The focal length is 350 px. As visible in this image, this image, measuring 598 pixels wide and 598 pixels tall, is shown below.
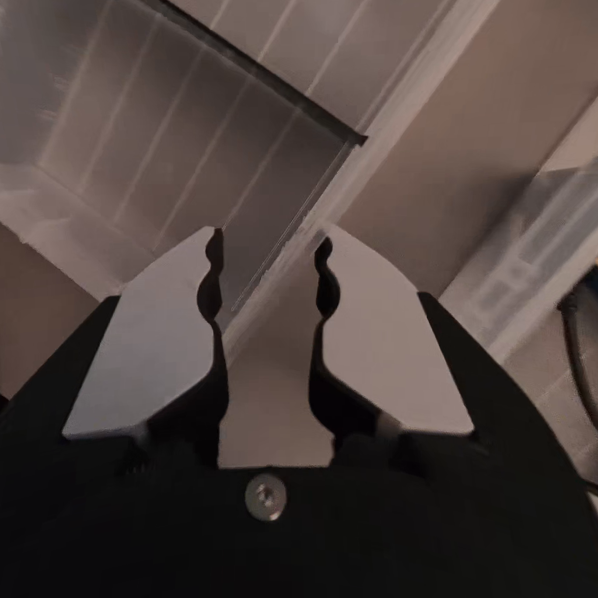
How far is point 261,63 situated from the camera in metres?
0.183

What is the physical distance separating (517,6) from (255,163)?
0.489ft

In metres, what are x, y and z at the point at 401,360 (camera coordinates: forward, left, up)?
(0.080, -0.021, -0.012)

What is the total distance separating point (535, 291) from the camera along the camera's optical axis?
0.115 m

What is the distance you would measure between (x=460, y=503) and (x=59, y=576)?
53 mm

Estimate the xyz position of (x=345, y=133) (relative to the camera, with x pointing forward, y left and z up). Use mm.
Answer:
(186, -25, 92)

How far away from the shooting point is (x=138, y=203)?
0.225 metres

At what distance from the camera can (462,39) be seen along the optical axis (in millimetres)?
110

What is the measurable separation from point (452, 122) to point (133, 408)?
19.4 cm

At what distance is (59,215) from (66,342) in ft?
0.593

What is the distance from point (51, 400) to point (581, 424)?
0.846 ft

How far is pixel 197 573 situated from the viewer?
4.7 cm

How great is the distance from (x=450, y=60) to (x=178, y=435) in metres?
0.140

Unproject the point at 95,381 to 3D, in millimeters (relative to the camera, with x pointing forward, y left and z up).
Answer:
(71, 41, -16)

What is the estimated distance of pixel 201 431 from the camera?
0.078m

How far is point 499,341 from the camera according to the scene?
117mm

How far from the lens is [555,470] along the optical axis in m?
0.065

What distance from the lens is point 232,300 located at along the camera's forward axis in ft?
0.771
